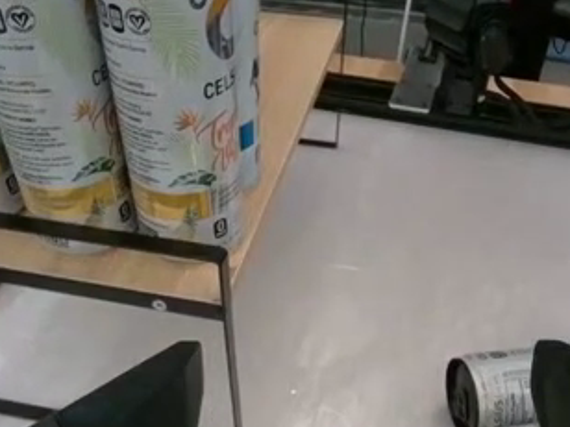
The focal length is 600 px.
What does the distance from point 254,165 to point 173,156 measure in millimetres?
96

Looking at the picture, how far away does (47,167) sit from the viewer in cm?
29.1

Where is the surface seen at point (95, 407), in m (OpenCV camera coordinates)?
(-0.024, 0.025, 0.076)

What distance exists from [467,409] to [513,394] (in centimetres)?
3.3

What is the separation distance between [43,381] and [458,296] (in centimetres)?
34.2

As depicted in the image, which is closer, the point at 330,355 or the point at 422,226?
the point at 330,355

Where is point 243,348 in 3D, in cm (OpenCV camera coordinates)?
(-3.3, 10.7, 46.8)

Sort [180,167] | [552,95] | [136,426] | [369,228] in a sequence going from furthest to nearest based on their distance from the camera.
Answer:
[552,95]
[369,228]
[180,167]
[136,426]

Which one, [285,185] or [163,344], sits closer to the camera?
[163,344]

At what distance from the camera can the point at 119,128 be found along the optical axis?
0.985ft

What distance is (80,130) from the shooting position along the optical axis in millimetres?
284

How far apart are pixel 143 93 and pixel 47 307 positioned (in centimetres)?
29.9

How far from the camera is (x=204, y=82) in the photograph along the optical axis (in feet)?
0.882

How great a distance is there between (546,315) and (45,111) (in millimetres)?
419

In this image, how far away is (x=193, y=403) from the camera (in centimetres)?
10.0

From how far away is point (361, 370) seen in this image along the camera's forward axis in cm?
45.1

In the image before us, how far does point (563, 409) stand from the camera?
0.292 ft

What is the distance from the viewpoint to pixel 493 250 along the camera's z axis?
22.10 inches

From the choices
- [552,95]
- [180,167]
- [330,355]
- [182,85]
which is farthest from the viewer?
[552,95]

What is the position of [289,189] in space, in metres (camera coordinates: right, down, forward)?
(0.005, -0.024, 0.635)

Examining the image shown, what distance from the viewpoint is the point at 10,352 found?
464 millimetres

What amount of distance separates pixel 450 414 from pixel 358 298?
13.0 cm

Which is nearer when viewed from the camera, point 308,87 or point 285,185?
point 308,87
